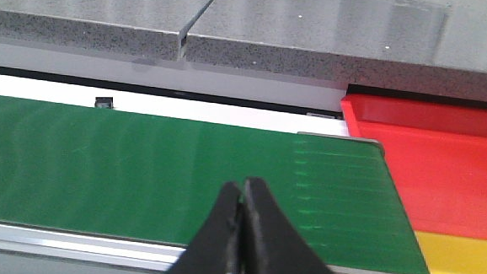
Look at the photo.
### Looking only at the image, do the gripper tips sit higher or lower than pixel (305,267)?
The gripper tips are higher in the image.

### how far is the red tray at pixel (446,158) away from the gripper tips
Looks like 17.6 inches.

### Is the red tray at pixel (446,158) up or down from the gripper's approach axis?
Move down.

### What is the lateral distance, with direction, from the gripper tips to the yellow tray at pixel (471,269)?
Just about 7.1 inches right.

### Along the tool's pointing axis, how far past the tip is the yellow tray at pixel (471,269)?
Looks like 6.7 inches.

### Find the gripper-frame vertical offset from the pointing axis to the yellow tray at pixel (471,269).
Shift 6.9 inches down.

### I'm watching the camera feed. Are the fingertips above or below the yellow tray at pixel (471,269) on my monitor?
In the picture, the fingertips are above the yellow tray at pixel (471,269).

